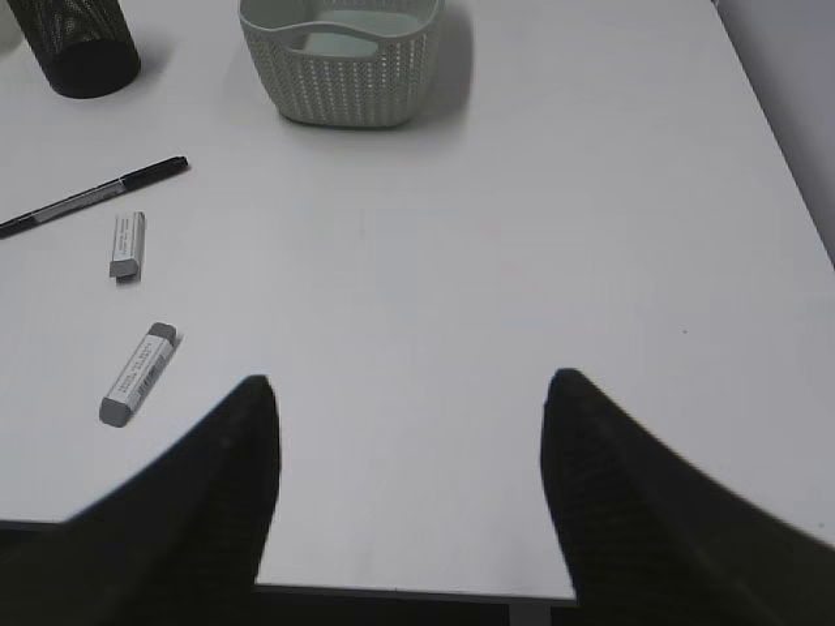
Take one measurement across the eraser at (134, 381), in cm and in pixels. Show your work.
Real size ≈ 6.6 cm
Edges: (107, 423), (171, 326)
Size in the image = √((171 - 107)² + (423 - 326)²) = 116 px
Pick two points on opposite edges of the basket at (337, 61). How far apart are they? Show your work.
Real size ≈ 13.8 cm
Edges: (255, 63), (436, 63)
Size in the image = 436 - 255 = 181 px
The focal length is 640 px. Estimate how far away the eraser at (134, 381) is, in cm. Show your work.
Distance = focal length · real size / size in the image = 640 · 6.6 / 116 = 36.4 cm
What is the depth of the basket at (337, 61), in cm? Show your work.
Distance = focal length · real size / size in the image = 640 · 13.8 / 181 = 48.8 cm
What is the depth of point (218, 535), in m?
0.09
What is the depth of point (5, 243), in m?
0.45
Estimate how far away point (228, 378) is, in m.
0.39
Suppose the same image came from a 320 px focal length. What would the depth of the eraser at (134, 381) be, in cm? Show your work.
Distance = focal length · real size / size in the image = 320 · 6.6 / 116 = 18.2 cm
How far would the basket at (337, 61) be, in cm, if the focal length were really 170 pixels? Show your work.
Distance = focal length · real size / size in the image = 170 · 13.8 / 181 = 13.0 cm
